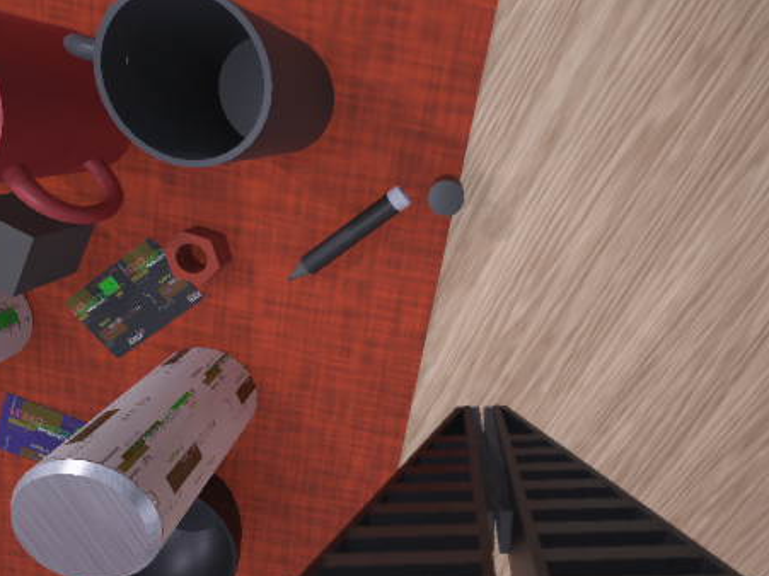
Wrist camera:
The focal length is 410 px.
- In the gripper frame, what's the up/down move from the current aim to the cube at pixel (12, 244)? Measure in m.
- Up 0.005 metres
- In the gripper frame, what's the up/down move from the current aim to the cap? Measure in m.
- Up 0.032 metres
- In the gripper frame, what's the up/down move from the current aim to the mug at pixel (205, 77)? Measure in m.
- Up 0.097 metres
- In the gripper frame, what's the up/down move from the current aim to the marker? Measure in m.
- Up 0.005 metres
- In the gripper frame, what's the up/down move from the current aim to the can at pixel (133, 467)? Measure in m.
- Down 0.090 metres
